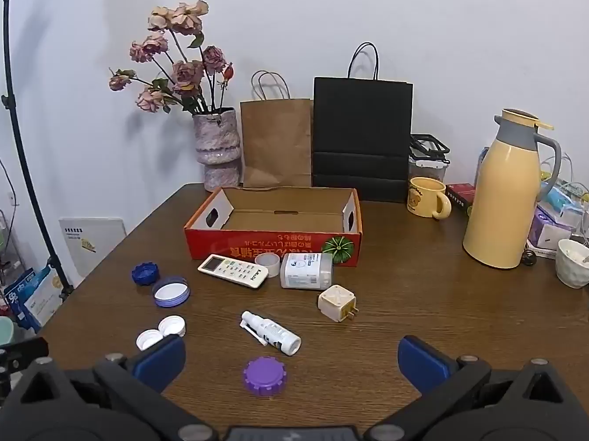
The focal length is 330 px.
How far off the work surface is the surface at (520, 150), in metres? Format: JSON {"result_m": 0.244}
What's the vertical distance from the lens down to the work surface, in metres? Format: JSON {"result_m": 0.344}
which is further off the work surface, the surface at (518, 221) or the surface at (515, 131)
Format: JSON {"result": "surface at (515, 131)"}
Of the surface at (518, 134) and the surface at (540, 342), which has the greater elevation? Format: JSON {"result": "surface at (518, 134)"}
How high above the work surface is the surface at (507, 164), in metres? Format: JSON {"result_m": 0.212}
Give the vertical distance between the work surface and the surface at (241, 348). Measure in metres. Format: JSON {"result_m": 0.000}
